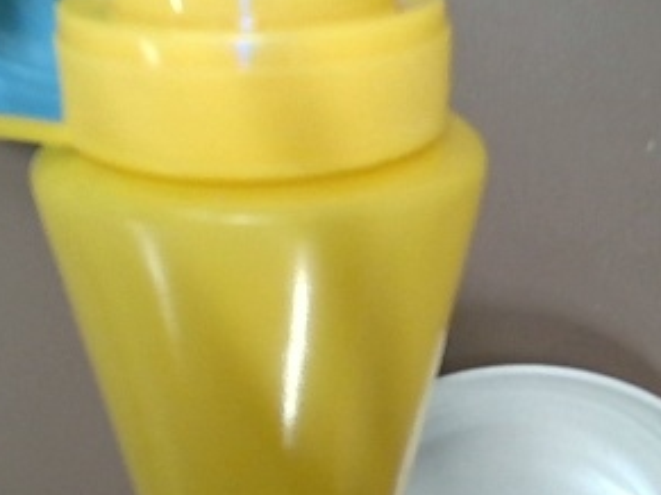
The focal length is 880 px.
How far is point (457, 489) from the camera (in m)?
0.35
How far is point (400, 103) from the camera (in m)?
0.09
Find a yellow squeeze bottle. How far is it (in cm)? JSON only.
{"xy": [262, 194], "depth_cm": 8.8}
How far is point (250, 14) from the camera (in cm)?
8.2
